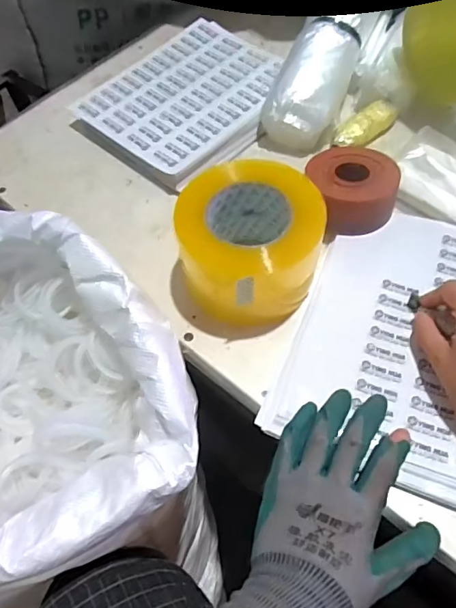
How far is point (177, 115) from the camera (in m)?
0.629
